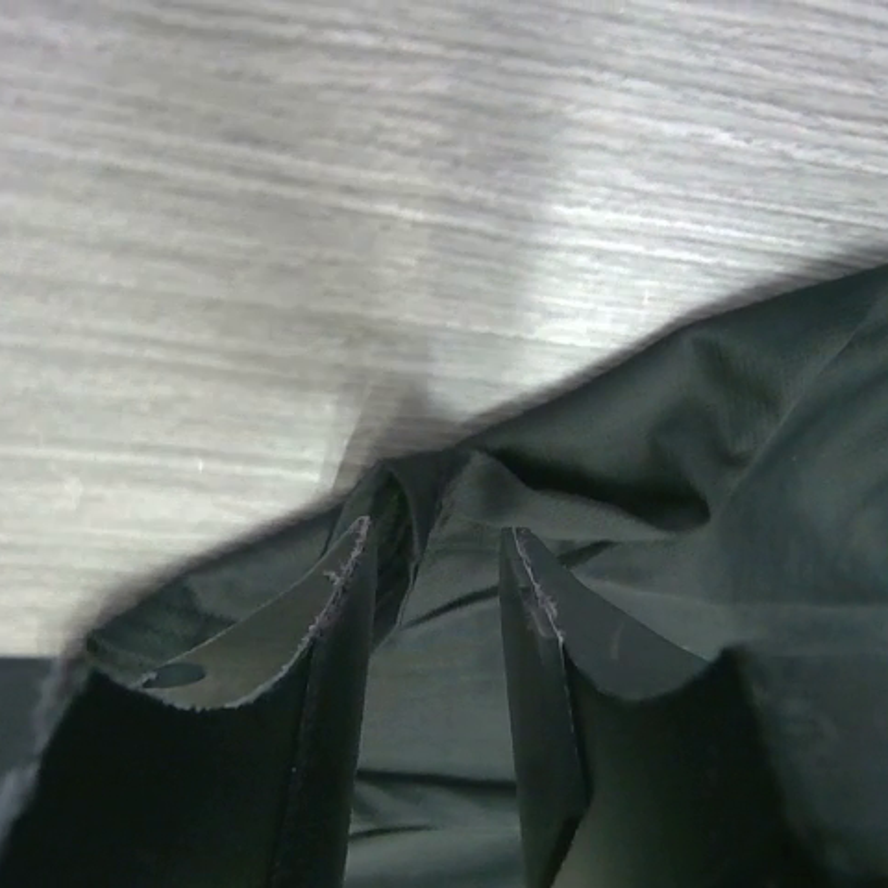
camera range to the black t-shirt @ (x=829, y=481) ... 203 mm
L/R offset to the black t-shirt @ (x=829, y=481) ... Right by 108 mm
